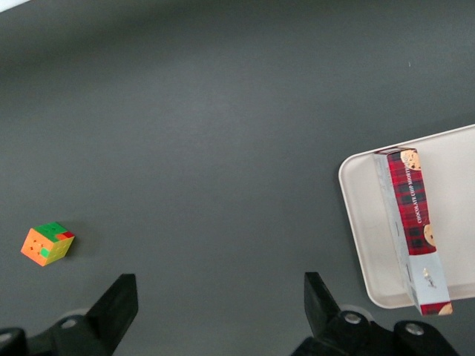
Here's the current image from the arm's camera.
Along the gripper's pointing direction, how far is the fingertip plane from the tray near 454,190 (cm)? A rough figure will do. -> 27 centimetres.
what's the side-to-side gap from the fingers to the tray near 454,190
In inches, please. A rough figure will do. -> Right 13 inches.
